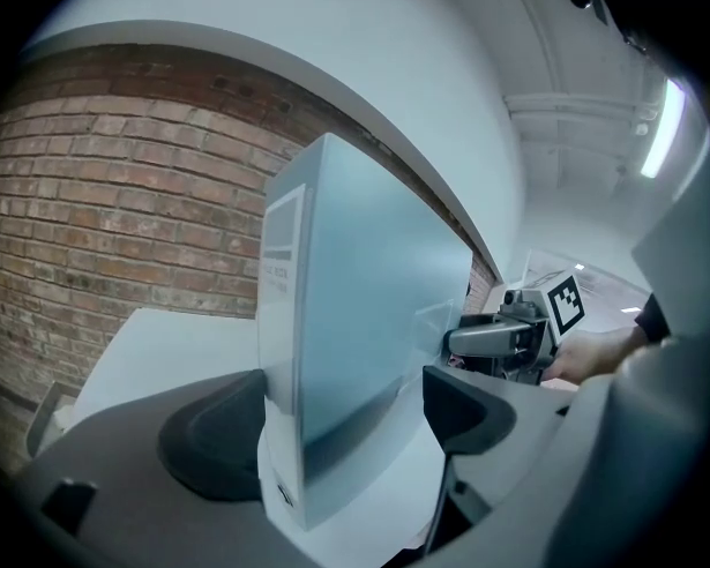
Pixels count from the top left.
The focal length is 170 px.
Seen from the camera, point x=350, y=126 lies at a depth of 0.453 meters.
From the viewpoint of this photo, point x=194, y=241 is 0.334 meters away.
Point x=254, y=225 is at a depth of 0.414 meters.
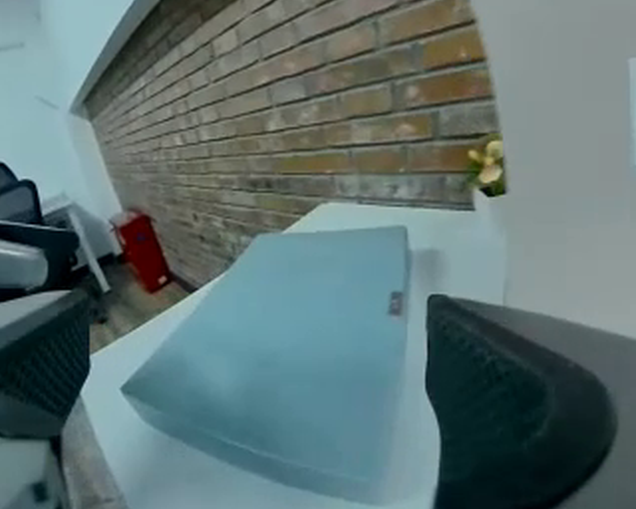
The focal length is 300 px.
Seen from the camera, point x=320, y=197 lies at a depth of 0.734 meters.
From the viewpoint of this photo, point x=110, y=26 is 0.674 meters away.
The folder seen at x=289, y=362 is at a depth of 0.275 meters.
